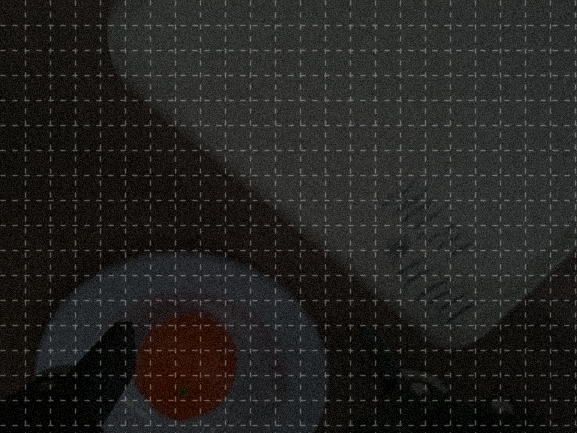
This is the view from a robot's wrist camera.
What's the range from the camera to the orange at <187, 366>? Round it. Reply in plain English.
Somewhere near 0.24 metres.
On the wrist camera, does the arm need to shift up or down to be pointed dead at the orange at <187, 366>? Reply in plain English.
In the picture, down.
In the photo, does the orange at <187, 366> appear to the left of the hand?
Yes.
